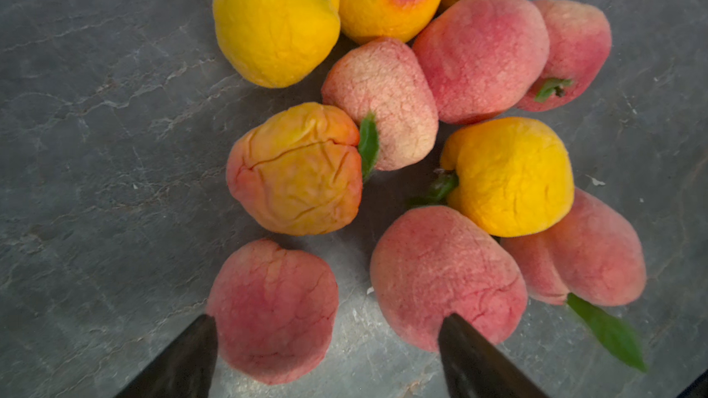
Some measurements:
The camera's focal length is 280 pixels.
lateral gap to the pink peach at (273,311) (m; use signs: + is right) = -0.02
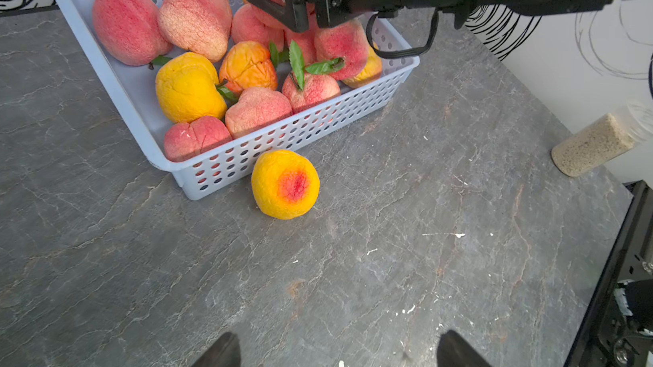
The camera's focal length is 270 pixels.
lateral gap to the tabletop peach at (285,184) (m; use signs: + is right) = -0.05
